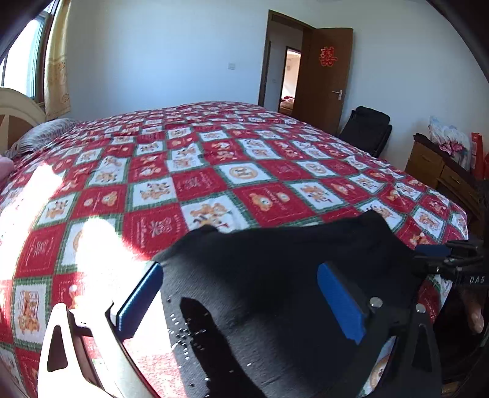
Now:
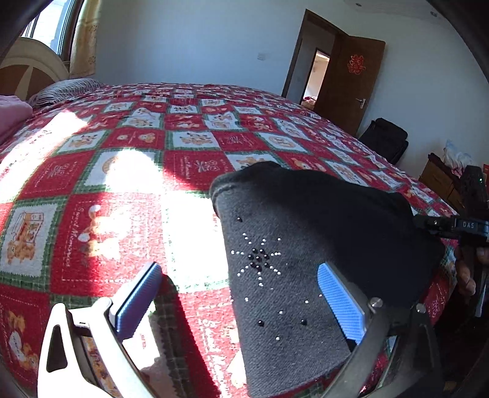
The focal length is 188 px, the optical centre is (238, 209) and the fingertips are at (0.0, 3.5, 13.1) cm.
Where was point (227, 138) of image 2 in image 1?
[186, 182]
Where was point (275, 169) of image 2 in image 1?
[205, 236]
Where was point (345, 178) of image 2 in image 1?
[312, 203]
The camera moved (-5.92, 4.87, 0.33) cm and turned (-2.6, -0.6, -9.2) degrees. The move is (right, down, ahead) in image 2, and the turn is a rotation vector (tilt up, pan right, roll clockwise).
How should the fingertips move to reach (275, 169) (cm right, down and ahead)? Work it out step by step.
In image 1: (205, 236)
Lens distortion: small
Corrected for the turn = (205, 236) rotated by (2.6, 0.6, 9.2) degrees = (204, 222)
Disparity in x = 204 - 275 = -71 px
Pixels from centre = 204 - 238 = -34 px
Depth = (focal length × move right - pixels from centre × move ahead) / disparity = (188 × (-5.92) - (-34) × 0.33) / (-71) = (-1112.96 - (-11.22)) / (-71) = -1101.74 / (-71) = 15.5 cm
Right of the camera = (x - centre x) × depth / focal length = (275 - 238) × 15.5 / 188 = 3.1 cm
Down from the camera = (y - centre y) × depth / focal length = (169 - 209) × 15.5 / 188 = -3.3 cm
From the fingertips = (right, down, depth) - fingertips = (3.1, -3.3, 15.5) - (0.0, 3.5, 13.1) = (3.1, -6.8, 2.4) cm
Would the fingertips close on that exact spot? no
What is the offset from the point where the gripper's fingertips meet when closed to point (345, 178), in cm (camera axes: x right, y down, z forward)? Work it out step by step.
In image 1: (312, 203)
Lens distortion: too large to triangulate
Depth ≈ 28.5 cm
Right of the camera ≈ 18.5 cm
Down from the camera ≈ -5.2 cm
From the fingertips = (right, down, depth) - fingertips = (18.5, -5.2, 28.5) - (0.0, 3.5, 13.1) = (18.5, -8.7, 15.4) cm
Would the fingertips close on that exact spot? no
